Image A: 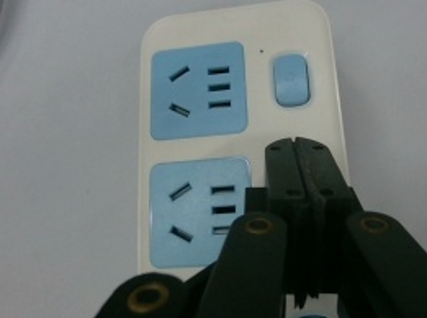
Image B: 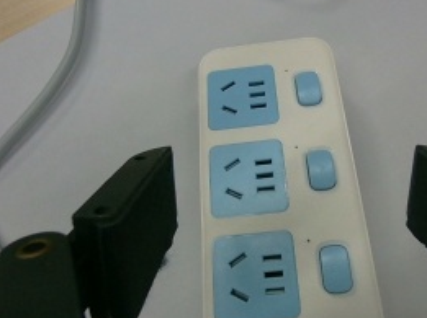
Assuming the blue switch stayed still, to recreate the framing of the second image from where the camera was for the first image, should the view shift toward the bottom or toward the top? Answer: toward the top
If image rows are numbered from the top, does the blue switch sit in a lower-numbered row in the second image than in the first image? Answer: no
